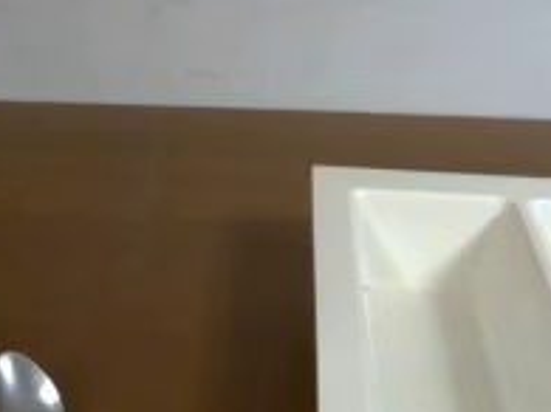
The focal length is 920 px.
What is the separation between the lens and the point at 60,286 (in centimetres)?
43.6

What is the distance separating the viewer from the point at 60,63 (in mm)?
623

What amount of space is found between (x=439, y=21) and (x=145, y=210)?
0.776 ft

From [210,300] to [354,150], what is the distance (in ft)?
0.604

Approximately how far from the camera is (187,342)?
0.402 m

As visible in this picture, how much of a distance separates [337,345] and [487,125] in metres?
0.330

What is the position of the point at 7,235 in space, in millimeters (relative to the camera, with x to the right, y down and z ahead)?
(-142, 16, 474)

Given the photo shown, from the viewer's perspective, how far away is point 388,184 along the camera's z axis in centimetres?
44.3

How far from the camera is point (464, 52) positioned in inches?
24.37

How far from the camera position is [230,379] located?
0.380m

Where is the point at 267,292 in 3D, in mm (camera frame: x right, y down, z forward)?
(-5, 42, 439)

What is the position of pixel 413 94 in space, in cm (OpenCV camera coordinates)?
(9.0, -7.2, 63.1)

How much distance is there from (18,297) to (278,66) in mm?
269

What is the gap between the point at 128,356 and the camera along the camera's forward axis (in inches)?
15.36

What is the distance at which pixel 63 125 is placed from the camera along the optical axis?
0.599 metres

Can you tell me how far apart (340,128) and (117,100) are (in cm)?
15.4

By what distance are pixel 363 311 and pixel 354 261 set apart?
3.8cm

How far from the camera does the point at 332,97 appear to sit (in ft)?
2.074
